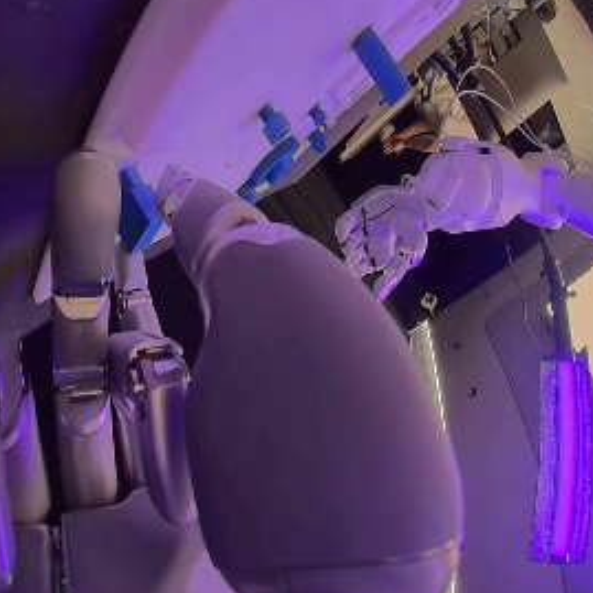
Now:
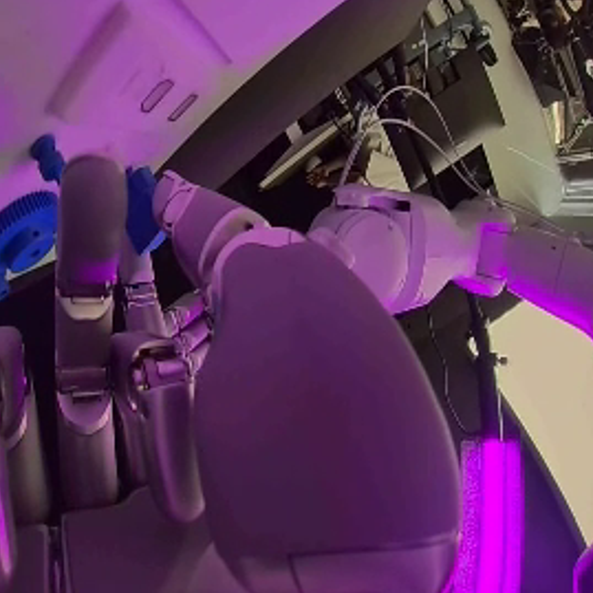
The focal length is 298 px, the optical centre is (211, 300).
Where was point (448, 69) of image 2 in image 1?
[510, 31]
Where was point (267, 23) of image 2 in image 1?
[402, 50]
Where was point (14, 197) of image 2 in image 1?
[275, 146]
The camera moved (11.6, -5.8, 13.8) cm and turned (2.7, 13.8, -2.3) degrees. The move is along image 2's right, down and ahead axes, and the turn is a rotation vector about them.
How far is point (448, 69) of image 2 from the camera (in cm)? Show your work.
In image 1: (510, 31)
Lens distortion: too large to triangulate
Depth ≈ 91.1 cm
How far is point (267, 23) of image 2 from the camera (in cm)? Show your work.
In image 1: (402, 50)
Lens distortion: too large to triangulate
Depth ≈ 15.6 cm
